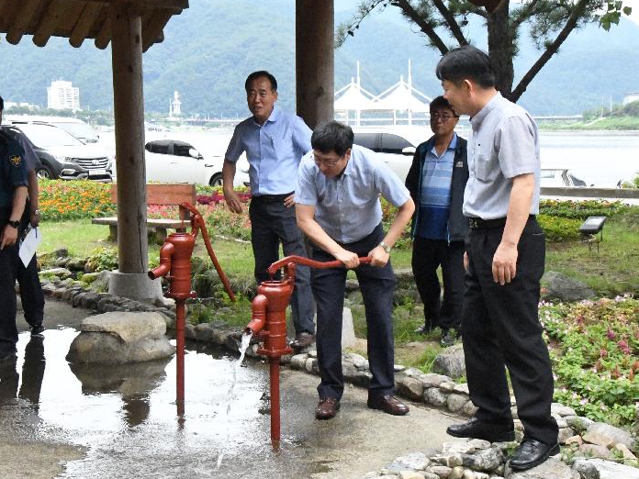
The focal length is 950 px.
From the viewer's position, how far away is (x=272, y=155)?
6.77m

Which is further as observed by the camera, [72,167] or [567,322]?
[72,167]

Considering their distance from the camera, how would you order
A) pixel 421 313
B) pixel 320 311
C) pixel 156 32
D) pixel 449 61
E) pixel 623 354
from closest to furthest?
pixel 449 61 < pixel 320 311 < pixel 623 354 < pixel 421 313 < pixel 156 32

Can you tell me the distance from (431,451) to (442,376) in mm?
1156

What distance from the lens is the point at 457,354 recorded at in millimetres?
6256

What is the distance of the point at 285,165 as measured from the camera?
22.2ft

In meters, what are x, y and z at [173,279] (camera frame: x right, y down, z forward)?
(-0.88, 0.24, 5.71)

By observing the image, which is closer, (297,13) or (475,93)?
(475,93)

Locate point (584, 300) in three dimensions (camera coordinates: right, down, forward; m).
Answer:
(2.35, 0.54, 8.42)

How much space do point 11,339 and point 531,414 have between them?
4.14m

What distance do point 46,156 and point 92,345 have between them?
1797cm

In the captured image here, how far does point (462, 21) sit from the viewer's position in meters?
13.6

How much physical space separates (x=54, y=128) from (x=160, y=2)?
18.4 metres

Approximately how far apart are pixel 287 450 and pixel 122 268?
463cm

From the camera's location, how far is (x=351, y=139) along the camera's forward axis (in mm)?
5098

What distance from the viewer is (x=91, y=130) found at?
2943cm

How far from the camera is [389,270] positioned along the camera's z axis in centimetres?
549

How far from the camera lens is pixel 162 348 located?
7019 mm

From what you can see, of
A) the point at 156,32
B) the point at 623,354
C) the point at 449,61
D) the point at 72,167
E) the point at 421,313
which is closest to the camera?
the point at 449,61

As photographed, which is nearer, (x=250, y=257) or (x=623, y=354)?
(x=623, y=354)

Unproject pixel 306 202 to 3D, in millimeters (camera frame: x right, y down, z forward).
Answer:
(-75, -208, 5312)

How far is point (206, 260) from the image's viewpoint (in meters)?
11.1

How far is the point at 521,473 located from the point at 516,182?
1.36 m
